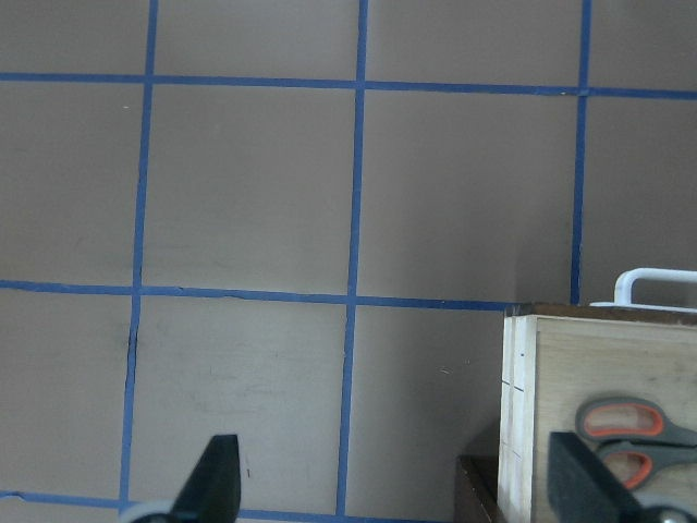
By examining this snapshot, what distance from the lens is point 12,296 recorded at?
1.863 ft

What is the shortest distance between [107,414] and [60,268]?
6.77 inches

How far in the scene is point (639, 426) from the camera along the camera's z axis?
0.42m

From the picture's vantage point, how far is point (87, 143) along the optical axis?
57.1 cm

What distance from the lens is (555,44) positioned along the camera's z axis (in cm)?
55.4

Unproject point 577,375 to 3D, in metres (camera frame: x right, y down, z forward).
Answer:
(0.191, 0.097, 0.427)

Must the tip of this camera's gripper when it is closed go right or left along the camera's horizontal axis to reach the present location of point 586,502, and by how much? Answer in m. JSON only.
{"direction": "right", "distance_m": 0.045}

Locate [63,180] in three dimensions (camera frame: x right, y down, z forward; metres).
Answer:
(-0.328, -0.091, 0.570)

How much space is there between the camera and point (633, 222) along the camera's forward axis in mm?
544

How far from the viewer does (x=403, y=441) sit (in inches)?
21.46

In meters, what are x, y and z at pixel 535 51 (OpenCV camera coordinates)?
(0.201, -0.230, 0.555)

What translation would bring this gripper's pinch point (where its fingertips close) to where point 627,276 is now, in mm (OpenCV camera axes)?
(206, -46, 239)

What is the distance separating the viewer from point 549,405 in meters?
0.42

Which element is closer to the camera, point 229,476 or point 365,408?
point 229,476

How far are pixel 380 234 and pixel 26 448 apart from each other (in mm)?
463

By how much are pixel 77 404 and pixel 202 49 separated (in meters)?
0.42

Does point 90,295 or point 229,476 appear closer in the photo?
point 229,476

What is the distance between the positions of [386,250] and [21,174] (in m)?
0.42

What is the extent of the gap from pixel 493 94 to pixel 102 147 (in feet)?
1.45

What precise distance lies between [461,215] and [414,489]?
0.30 meters

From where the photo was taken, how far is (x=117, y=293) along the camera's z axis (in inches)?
22.17

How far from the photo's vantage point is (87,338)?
1.847 ft

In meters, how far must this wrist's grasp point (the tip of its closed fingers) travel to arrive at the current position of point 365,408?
0.40

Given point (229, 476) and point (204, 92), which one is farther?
point (204, 92)

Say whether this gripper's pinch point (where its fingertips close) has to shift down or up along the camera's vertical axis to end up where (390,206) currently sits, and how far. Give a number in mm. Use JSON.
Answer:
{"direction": "up", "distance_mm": 118}
